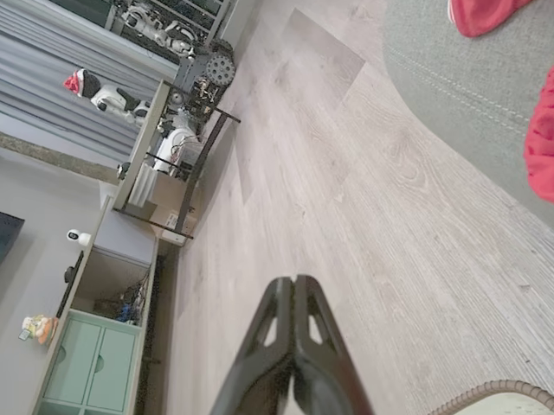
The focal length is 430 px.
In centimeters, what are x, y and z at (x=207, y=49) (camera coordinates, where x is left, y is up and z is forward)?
(49.9, 114.2, 319.8)

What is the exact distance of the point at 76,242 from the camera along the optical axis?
8.672 feet

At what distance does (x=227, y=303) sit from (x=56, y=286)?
1260mm

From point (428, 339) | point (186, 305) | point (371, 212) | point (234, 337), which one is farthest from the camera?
point (186, 305)

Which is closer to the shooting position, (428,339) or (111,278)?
(428,339)

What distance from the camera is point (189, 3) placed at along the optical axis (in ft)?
11.659

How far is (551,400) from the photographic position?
0.370 m

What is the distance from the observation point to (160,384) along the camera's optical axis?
1973 mm

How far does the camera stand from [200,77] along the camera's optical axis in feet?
10.634

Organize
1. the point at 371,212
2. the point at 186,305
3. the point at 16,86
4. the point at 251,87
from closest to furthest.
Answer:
1. the point at 371,212
2. the point at 186,305
3. the point at 251,87
4. the point at 16,86

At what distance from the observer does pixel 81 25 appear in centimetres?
339.2

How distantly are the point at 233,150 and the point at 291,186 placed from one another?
3.262ft

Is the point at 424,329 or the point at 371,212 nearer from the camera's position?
the point at 424,329

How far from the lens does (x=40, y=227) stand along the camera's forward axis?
2.619 meters

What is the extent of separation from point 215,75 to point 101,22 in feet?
3.974

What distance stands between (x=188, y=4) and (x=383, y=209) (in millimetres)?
3244

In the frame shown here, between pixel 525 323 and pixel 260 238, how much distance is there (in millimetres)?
1030

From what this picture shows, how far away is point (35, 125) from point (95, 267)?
1.721m

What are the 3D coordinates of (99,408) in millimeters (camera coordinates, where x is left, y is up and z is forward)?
(667, -763, 1635)

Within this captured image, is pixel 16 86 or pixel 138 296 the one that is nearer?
pixel 138 296

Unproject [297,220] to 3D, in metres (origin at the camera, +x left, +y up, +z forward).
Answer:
(-0.063, -0.042, 1.286)

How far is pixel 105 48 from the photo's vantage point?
3.462 m

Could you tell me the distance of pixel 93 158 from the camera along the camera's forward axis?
126.46 inches
